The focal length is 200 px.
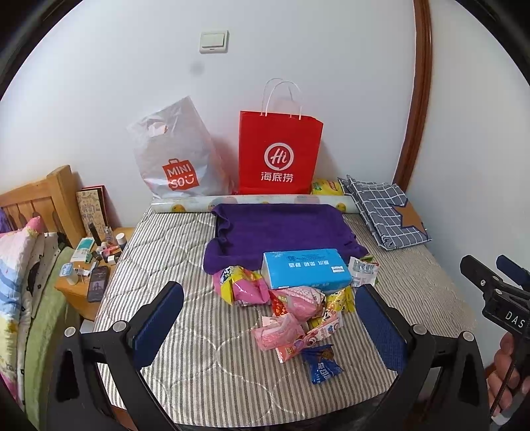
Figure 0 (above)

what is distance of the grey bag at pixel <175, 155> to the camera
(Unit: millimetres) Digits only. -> 469
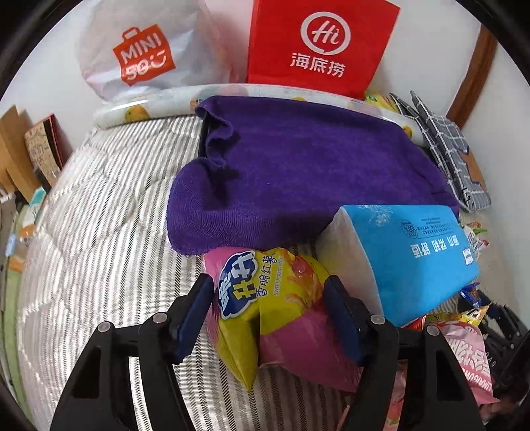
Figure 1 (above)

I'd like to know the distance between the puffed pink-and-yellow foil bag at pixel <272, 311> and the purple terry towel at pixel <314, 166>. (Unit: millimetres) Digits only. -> 186
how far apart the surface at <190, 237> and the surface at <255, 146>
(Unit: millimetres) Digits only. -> 144
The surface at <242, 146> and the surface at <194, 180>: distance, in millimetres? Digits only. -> 107
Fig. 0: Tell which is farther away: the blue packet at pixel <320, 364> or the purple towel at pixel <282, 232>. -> purple towel
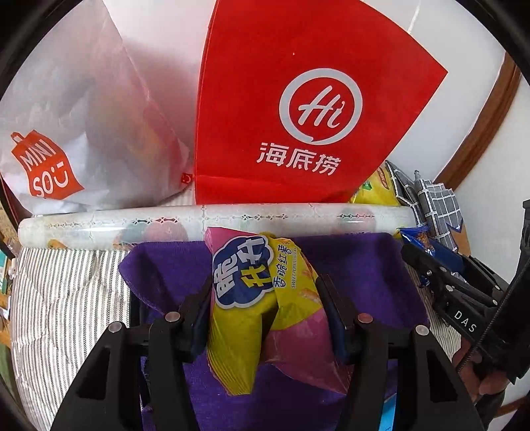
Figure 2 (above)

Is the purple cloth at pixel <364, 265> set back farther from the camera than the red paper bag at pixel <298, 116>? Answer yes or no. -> yes
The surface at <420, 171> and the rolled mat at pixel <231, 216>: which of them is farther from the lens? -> surface at <420, 171>
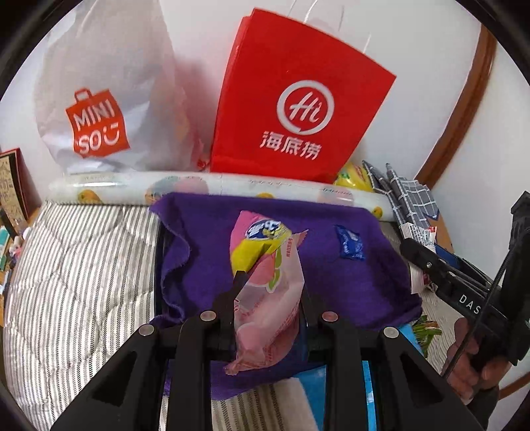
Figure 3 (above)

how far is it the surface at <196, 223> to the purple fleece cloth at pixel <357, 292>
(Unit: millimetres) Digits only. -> 231
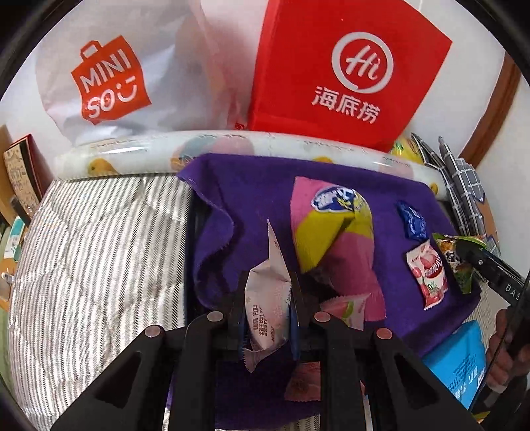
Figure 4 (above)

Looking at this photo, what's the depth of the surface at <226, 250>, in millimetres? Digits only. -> 155
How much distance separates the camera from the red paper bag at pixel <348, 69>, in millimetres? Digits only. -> 174
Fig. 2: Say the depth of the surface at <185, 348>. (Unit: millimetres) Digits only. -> 62
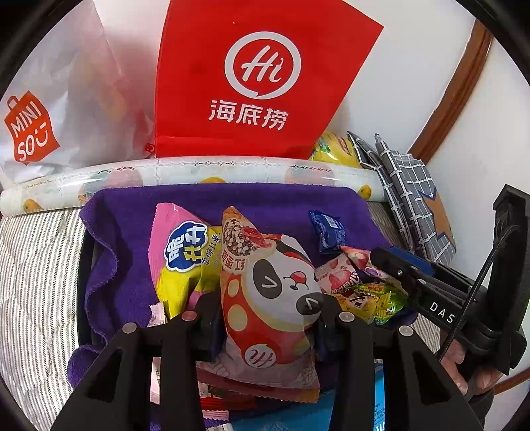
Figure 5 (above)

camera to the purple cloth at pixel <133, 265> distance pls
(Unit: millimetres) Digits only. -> 156
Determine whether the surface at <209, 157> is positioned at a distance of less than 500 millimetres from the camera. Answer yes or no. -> yes
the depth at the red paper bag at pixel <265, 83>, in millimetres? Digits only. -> 187
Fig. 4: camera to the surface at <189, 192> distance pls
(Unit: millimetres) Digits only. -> 195
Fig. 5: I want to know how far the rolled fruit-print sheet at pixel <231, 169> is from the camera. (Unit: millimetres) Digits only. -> 215
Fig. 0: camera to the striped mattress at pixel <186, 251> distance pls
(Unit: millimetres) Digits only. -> 444
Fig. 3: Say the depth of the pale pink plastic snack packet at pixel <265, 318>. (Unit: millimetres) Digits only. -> 84
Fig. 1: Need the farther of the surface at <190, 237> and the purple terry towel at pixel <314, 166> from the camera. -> purple terry towel at pixel <314, 166>
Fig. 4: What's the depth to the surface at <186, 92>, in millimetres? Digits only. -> 159
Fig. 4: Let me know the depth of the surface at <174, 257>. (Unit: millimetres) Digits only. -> 153
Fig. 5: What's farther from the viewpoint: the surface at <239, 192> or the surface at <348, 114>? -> surface at <348, 114>
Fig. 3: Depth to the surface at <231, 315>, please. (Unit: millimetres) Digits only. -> 80
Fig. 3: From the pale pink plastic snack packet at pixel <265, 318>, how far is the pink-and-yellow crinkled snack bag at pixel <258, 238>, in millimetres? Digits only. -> 105
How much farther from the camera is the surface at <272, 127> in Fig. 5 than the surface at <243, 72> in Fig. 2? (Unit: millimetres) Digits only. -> 111
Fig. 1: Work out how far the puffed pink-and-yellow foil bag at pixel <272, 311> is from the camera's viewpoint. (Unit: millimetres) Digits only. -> 84
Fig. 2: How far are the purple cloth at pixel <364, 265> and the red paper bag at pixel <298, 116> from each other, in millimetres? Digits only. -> 208
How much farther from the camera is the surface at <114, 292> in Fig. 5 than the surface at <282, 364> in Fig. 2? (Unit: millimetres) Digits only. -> 55
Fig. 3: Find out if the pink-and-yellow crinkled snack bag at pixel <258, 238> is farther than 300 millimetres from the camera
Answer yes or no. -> no
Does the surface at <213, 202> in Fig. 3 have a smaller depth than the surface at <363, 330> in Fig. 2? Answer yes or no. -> no
